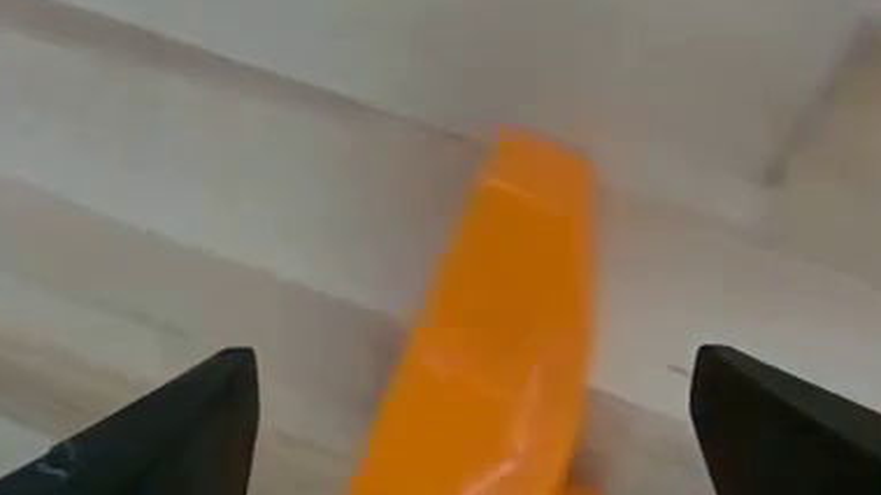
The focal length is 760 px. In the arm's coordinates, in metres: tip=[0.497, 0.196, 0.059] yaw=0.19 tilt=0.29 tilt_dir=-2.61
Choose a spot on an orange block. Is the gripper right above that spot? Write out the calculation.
Orange block: pixel (482, 403)
Spot straight below the gripper: (530, 280)
Error right in the image ~ -0.007 m
Error up in the image ~ -0.025 m
Image right, in the arm's axes = (cos(yaw), sin(yaw)) = (cos(0.19), sin(0.19)) = (0.982, 0.189)
Image up, in the arm's axes = (-sin(yaw), cos(yaw)) = (-0.189, 0.982)
Move = error right * image right + error up * image up = -0.007 * (0.982, 0.189) + (-0.025) * (-0.189, 0.982) = (-0.002, -0.026) m
New position = tip + move = (0.497, 0.196) + (-0.002, -0.026) = (0.495, 0.170) m
Length of the move = sqrt((-0.002)**2 + (-0.026)**2) = 0.026 m
Lined up (within 0.02 m)? 0.026 >= 0.02, so no
